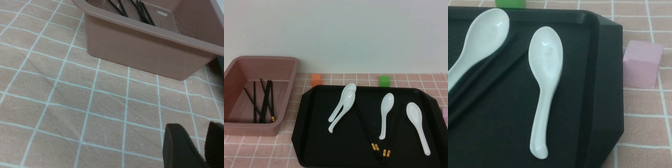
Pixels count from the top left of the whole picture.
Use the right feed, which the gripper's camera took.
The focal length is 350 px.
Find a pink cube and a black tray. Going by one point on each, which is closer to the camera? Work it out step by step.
Pink cube: at (641, 69), depth ≈ 35.5 cm
Black tray: at (605, 94), depth ≈ 31.6 cm
Depths: 31.6 < 35.5
Answer: black tray
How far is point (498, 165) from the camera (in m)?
0.307
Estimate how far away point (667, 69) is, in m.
0.390
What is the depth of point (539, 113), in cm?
32.8
